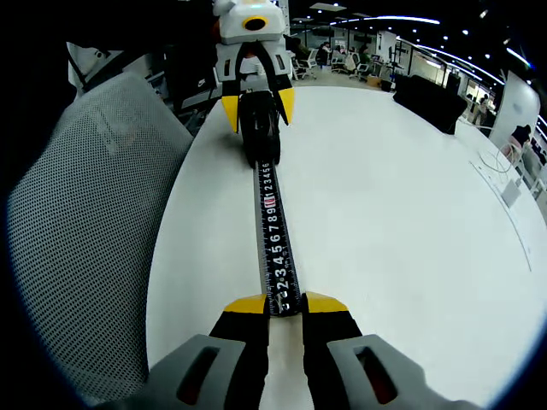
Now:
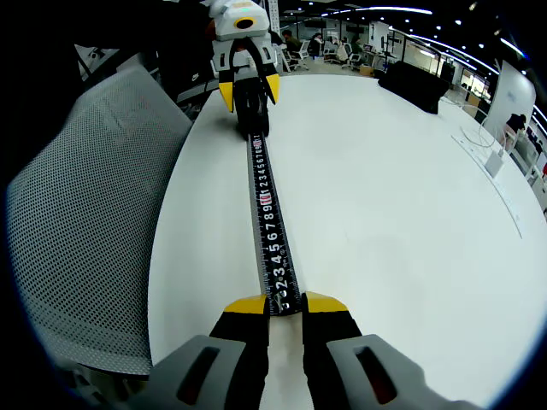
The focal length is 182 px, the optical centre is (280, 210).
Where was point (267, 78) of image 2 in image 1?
[280, 92]
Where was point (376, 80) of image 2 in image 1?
[390, 95]
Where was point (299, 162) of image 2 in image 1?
[315, 198]
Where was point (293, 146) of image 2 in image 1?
[307, 176]
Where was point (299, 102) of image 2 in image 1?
[312, 118]
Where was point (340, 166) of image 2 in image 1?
[361, 205]
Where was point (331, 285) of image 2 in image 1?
hidden
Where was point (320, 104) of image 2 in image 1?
[334, 122]
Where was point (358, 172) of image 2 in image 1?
[381, 212]
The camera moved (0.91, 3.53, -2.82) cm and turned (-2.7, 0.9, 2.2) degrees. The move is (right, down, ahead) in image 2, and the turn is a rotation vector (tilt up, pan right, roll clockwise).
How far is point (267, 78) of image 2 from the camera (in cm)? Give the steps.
In image 1: (280, 92)
Lens distortion: too large to triangulate
Estimated depth ~ 21.6 cm
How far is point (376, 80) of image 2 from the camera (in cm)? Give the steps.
In image 1: (390, 95)
Lens distortion: too large to triangulate
Estimated depth ~ 49.3 cm
